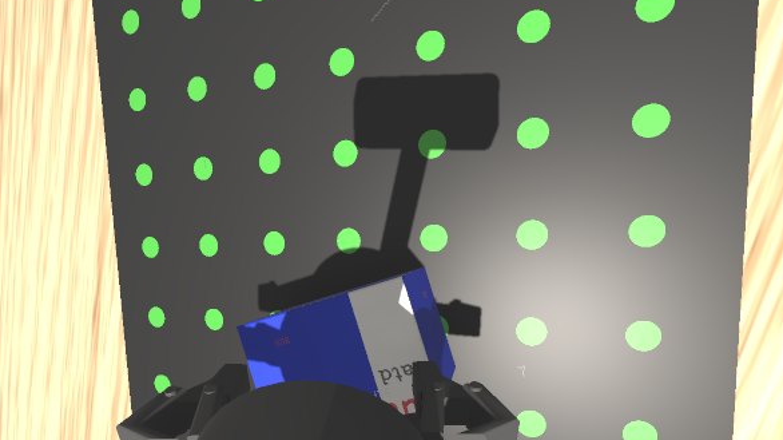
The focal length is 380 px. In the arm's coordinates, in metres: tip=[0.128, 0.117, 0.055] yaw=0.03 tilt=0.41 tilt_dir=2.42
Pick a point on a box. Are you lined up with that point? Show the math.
Box: pixel (354, 340)
Going straight down, the gripper lands at: (348, 360)
Offset right in the picture: about 0.003 m
Offset up in the picture: about 0.011 m
Picture right, in the arm's axes = (cos(yaw), sin(yaw)) = (cos(0.03), sin(0.03)) = (1.000, 0.030)
Picture up, in the arm's axes = (-sin(yaw), cos(yaw)) = (-0.030, 1.000)
Move = offset right * picture right + offset up * picture up = 0.003 * (1.000, 0.030) + 0.011 * (-0.030, 1.000) = (0.003, 0.011) m
New position = tip + move = (0.128, 0.117) + (0.003, 0.011) = (0.131, 0.128) m
Distance to move = sqrt(0.003^2 + 0.011^2) = 0.011 m
Lined up (within 0.02 m)? 0.011 < 0.02, so yes
